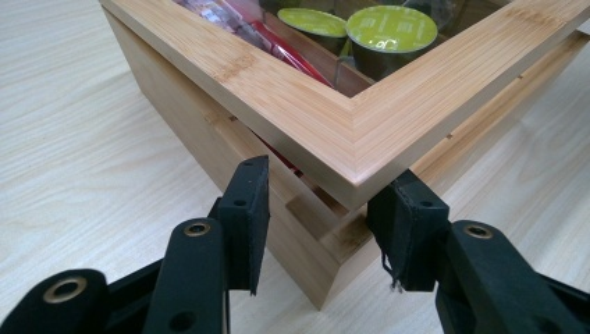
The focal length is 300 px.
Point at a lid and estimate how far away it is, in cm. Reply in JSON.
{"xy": [391, 29], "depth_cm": 17.5}
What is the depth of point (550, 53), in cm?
18.0
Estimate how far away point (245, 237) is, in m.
0.073
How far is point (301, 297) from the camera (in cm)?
16.4
